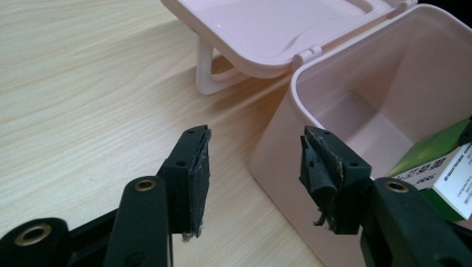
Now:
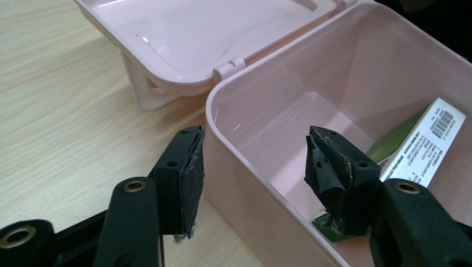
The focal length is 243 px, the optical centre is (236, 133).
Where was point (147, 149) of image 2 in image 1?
hidden
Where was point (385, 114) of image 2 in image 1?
[429, 117]
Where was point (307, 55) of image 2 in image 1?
[365, 52]
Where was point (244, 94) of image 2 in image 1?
[310, 82]
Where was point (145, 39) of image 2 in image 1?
[218, 25]
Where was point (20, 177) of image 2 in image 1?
[89, 145]
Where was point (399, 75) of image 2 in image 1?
[449, 79]
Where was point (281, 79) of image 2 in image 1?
[337, 74]
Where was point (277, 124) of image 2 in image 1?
[320, 119]
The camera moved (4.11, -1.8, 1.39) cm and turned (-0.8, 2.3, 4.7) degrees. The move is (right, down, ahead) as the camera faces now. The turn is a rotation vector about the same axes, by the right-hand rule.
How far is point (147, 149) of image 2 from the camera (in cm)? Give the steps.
In image 1: hidden, so can't triangulate
Estimated depth: about 24.4 cm
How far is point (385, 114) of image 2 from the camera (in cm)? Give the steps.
In image 1: (429, 117)
Lens distortion: small
Corrected for the turn = (429, 117) rotated by (0.8, -2.3, -4.7) degrees = (412, 99)
Parallax in x = 412 - 385 = 27 px
Pixels from centre = 412 - 236 = 176 px
Depth = (focal length * move right - pixels from centre * move ahead) / parallax = (243 * 4.11 - 176 * 1.39) / 27 = (998.73 - 244.64) / 27 = 754.09 / 27 = 27.9 cm
